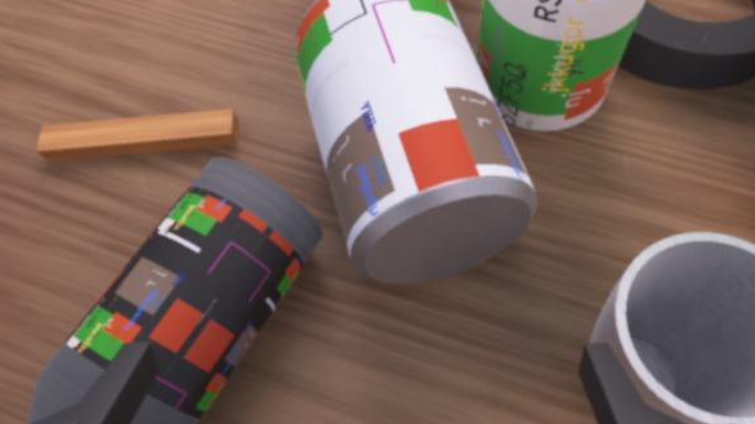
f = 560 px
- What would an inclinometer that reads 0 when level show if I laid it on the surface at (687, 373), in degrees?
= 79
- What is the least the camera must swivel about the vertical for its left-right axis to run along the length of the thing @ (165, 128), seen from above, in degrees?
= 3
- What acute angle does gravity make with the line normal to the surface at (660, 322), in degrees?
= 80
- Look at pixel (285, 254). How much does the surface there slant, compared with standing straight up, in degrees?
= 21
